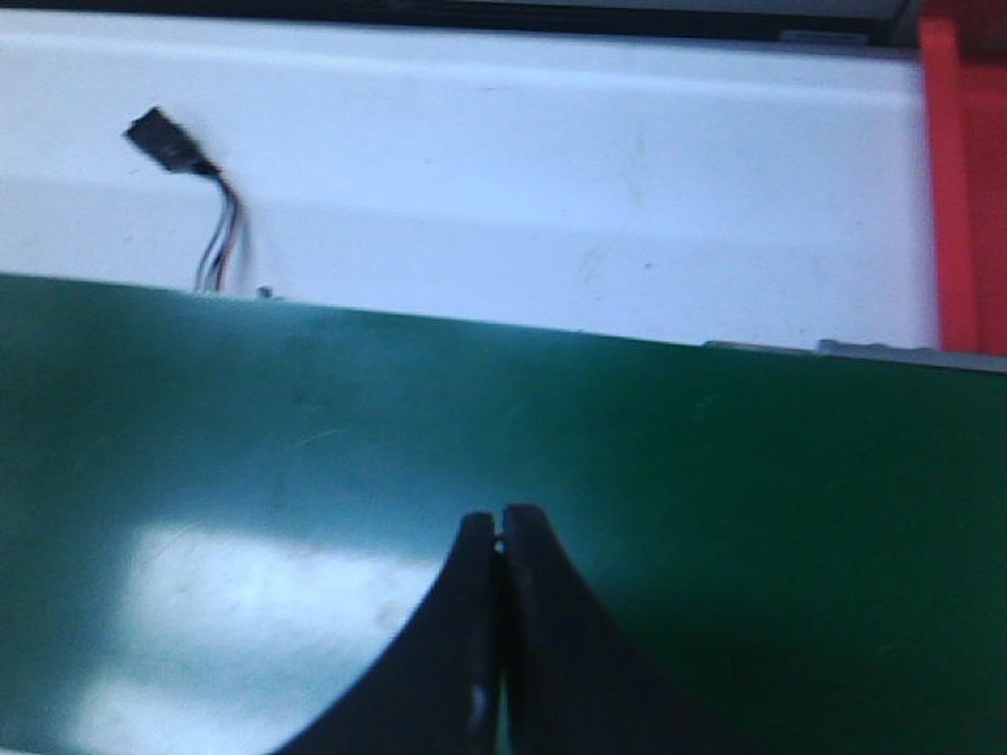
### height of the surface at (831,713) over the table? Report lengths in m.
about 0.00 m

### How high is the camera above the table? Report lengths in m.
about 0.23 m

